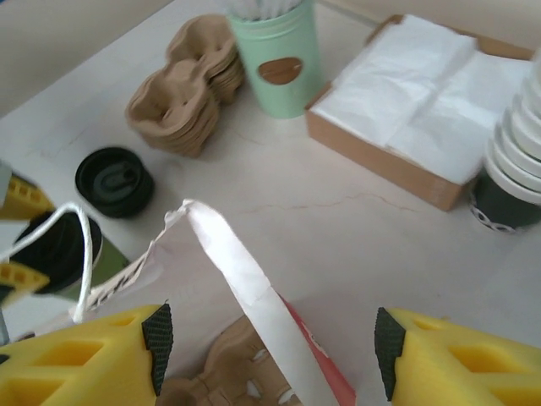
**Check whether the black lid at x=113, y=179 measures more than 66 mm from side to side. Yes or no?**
Yes

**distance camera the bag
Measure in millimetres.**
162

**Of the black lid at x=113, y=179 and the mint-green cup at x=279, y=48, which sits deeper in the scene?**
black lid

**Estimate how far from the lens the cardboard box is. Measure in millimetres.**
356

